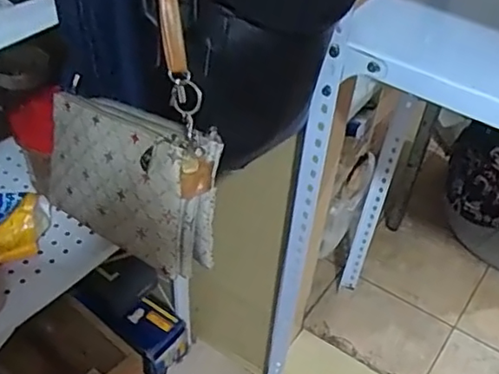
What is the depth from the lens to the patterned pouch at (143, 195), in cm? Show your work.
Edge pixels: (40, 186), (213, 216)
Actual span across the view ≈ 18.2 cm
Span in pixels = √((213 − 40)² + (216 − 186)²) = 176 px
Focal length ≈ 590 px
Distance from the camera = focal length × actual span ÷ span in pixels = 590 × 18.2 ÷ 176 = 61.0 cm
